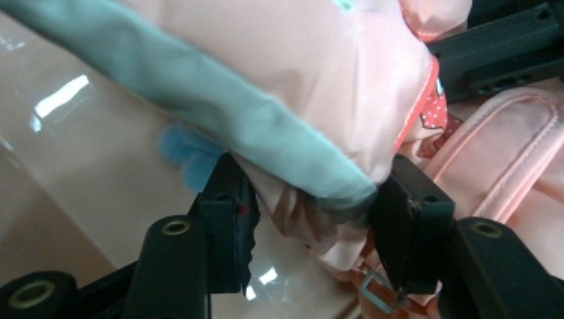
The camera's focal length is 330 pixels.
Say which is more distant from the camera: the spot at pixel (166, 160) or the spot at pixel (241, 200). spot at pixel (166, 160)
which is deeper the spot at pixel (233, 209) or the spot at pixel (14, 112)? spot at pixel (14, 112)
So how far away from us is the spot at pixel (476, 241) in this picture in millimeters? 65
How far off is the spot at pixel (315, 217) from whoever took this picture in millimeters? 90
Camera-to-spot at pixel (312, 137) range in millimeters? 68
